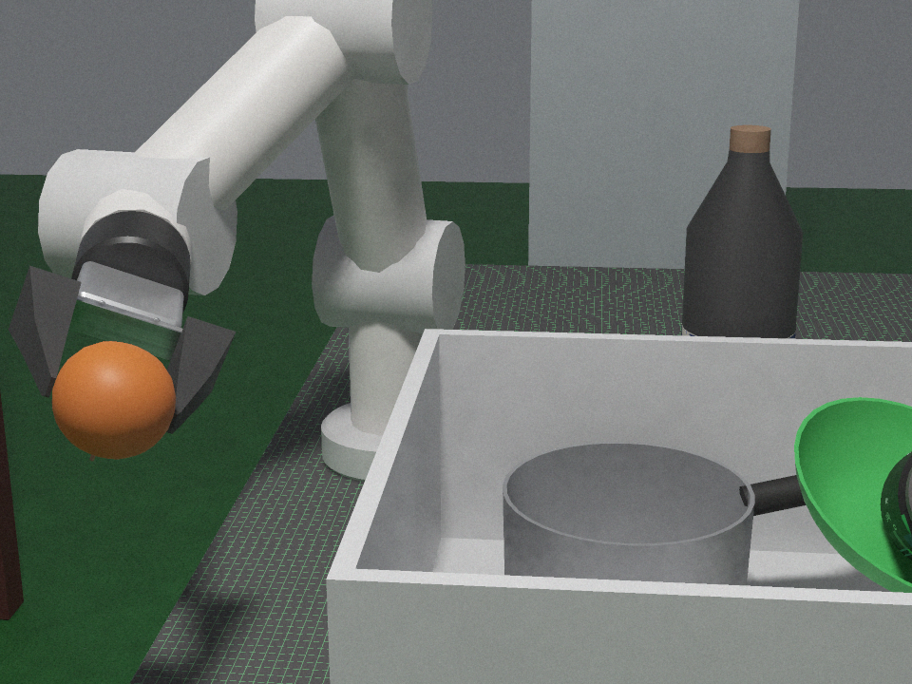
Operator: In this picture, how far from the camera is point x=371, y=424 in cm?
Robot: Around 122.4cm.
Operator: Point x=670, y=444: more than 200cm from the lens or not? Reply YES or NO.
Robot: NO.
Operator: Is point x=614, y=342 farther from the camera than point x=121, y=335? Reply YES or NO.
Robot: YES.
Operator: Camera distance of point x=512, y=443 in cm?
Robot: Around 107.5cm.
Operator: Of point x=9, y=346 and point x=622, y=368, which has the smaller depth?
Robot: Point x=622, y=368.
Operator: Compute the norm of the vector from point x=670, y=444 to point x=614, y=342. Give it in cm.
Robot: Around 9.1cm.
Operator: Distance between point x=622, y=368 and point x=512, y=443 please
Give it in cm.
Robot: Around 10.3cm.
